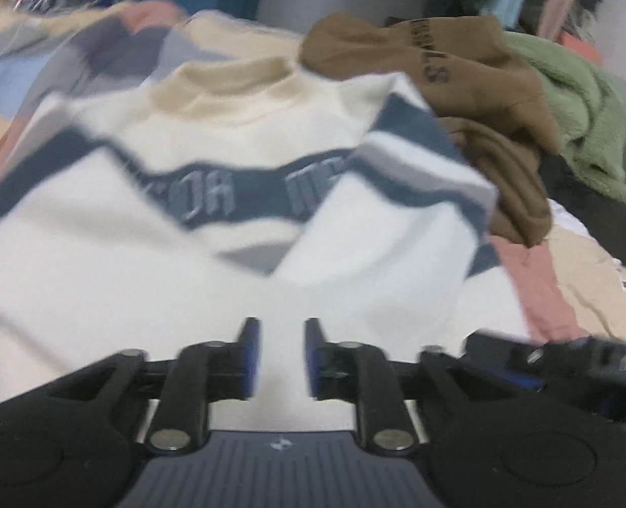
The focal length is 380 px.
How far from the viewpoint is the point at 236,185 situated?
36.6cm

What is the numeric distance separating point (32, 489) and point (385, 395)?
0.235 feet

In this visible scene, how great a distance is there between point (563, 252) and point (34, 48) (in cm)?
94.0

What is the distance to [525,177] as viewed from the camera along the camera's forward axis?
18.63 inches

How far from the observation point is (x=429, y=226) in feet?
1.103

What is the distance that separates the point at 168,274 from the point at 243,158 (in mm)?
196

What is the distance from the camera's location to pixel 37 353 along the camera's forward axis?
7.80 inches

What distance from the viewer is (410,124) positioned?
1.478 feet

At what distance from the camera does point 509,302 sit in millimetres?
340

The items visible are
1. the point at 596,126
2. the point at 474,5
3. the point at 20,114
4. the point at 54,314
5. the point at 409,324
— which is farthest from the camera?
the point at 474,5

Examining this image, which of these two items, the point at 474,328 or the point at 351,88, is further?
the point at 351,88

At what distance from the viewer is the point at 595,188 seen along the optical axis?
578 millimetres

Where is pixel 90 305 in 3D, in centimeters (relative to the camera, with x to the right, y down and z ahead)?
(-15.3, 3.7, 22.9)

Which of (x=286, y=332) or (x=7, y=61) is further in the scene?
(x=7, y=61)

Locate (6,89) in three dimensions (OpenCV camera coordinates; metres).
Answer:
(-0.440, -0.238, 0.376)

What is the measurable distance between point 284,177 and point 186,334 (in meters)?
0.212

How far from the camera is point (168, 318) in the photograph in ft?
0.782

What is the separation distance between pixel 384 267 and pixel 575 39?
6.952ft

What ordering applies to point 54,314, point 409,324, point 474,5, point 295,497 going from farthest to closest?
point 474,5, point 409,324, point 54,314, point 295,497

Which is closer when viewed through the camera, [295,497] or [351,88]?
[295,497]

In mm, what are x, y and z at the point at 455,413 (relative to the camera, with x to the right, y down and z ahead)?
(29, 32, 67)

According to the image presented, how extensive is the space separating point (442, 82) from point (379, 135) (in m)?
0.203

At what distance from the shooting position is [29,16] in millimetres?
500
